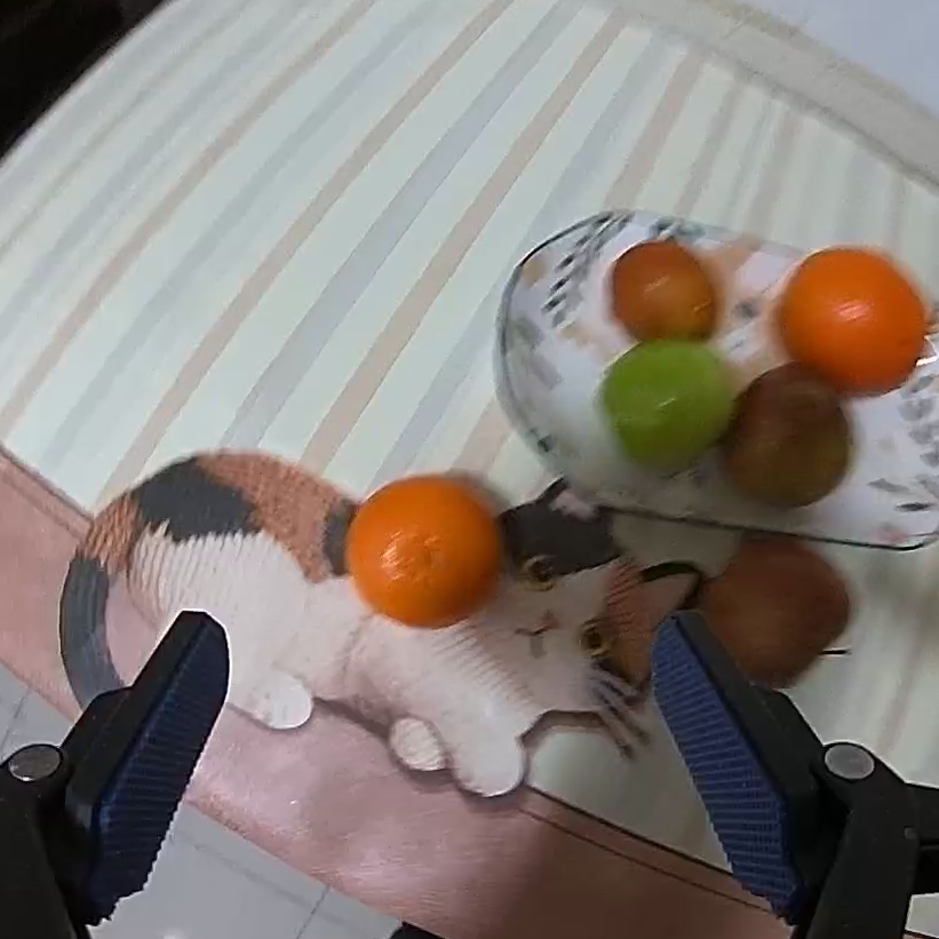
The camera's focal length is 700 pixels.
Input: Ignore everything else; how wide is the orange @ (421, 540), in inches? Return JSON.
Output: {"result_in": 2.4}
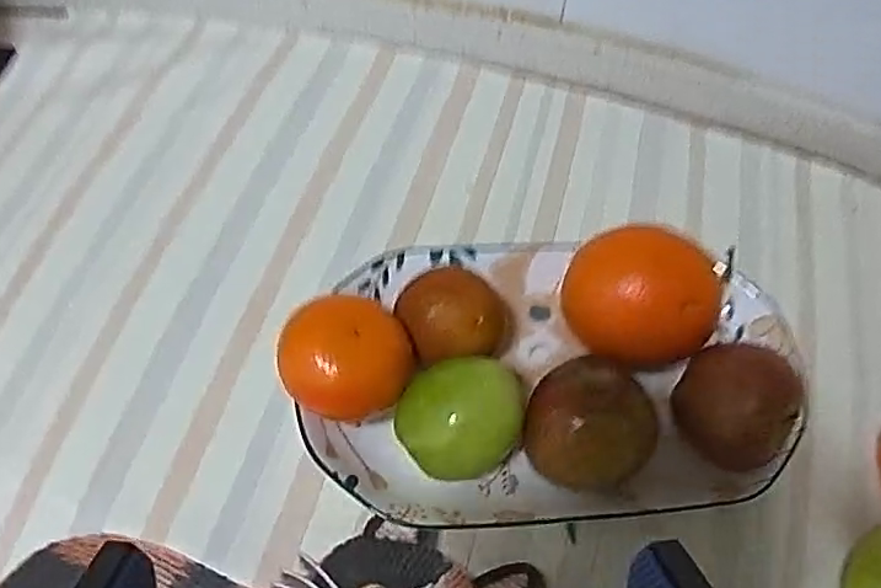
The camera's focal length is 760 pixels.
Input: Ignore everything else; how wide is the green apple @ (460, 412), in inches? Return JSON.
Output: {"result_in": 2.3}
